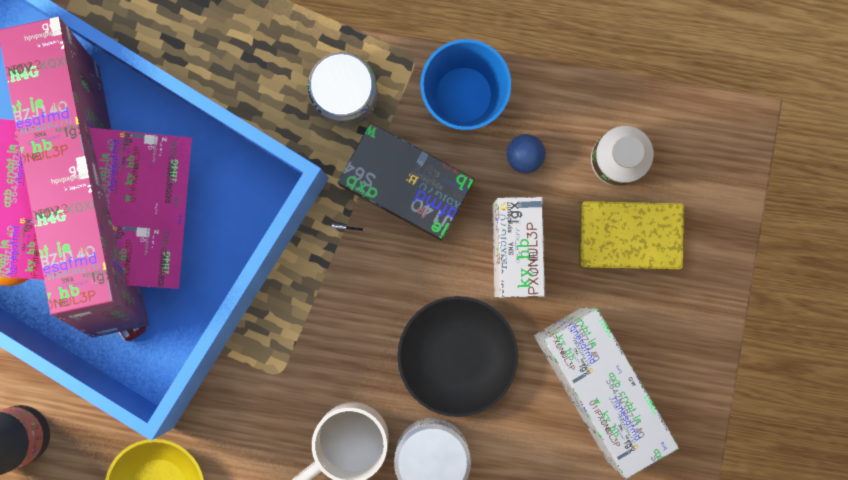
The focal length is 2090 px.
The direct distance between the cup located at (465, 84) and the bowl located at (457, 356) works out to twenty-eight centimetres.
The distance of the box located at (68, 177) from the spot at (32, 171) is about three centimetres.
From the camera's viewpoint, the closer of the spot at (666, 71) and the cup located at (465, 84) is the cup located at (465, 84).
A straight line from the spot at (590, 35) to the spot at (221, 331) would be one hundred twelve centimetres long.
